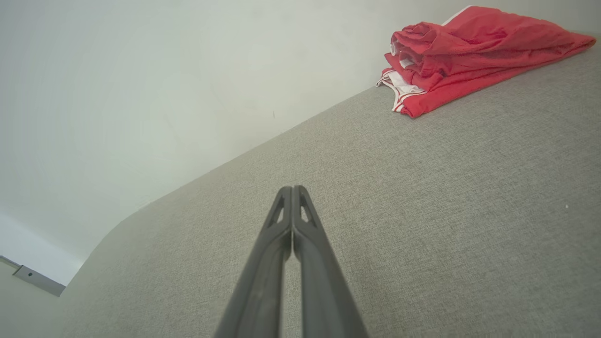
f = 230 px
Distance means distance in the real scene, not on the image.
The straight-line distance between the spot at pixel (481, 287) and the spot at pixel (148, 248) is four hundred thirty-eight millimetres.
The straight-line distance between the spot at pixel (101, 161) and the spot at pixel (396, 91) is eight hundred fifty-one millimetres.
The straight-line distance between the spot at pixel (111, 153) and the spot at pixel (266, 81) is five hundred thirty-one millimetres.
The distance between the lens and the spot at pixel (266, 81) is five hundred eighty-two millimetres.
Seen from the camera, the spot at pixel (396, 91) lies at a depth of three hundred fifty-five millimetres.
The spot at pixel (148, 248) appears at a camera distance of three hundred seventy-seven millimetres.
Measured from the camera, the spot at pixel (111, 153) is six hundred ninety millimetres away.
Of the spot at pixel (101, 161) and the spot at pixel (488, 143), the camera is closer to the spot at pixel (488, 143).
